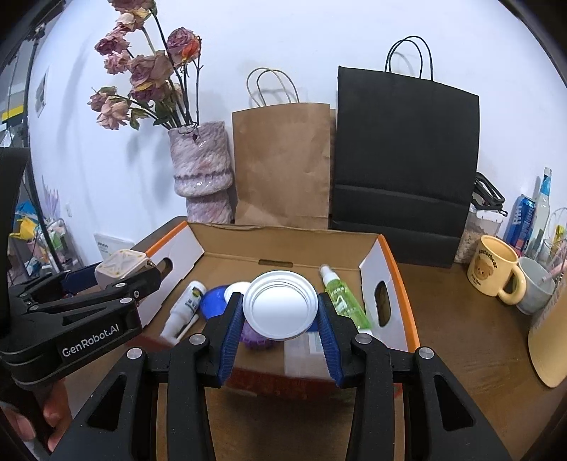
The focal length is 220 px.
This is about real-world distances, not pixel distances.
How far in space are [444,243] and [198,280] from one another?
16.76 inches

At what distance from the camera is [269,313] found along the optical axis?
0.375ft

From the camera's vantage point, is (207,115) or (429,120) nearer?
(429,120)

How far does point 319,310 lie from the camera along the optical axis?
0.365 feet

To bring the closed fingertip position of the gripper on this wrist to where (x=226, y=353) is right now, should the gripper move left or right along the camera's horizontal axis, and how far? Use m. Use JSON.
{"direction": "left", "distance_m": 0.022}

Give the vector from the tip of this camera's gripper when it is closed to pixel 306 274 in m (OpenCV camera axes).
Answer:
(0.038, 0.016, 0.201)

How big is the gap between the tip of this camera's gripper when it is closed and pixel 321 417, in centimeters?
12.9

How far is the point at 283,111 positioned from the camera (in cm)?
34.5

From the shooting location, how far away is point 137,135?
1.668ft

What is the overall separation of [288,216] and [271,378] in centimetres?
31.7

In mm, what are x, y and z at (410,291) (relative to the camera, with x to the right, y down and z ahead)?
(199, 78, 284)

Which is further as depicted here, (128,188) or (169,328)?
(128,188)

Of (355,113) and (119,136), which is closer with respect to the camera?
(355,113)

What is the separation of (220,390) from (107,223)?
0.972 meters

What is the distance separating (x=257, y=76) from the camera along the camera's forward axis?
1.183ft

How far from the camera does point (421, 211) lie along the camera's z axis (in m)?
0.303

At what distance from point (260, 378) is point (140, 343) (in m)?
0.127

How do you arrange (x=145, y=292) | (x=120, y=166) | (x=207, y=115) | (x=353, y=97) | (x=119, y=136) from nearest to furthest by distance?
1. (x=145, y=292)
2. (x=353, y=97)
3. (x=207, y=115)
4. (x=119, y=136)
5. (x=120, y=166)

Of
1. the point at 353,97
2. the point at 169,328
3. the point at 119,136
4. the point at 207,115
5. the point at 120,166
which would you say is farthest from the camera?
the point at 120,166

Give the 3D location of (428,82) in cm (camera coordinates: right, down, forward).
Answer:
(22.6, -24.2, 20.6)

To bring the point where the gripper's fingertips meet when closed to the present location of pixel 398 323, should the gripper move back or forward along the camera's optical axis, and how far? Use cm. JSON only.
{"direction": "forward", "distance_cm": 4.3}

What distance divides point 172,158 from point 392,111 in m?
0.406

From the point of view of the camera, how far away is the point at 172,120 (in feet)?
1.144

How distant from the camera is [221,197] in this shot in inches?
17.67

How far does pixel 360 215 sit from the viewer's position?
341 mm

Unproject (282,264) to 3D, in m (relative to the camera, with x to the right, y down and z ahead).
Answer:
(0.003, 0.039, 0.354)

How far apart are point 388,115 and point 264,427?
41.2 centimetres
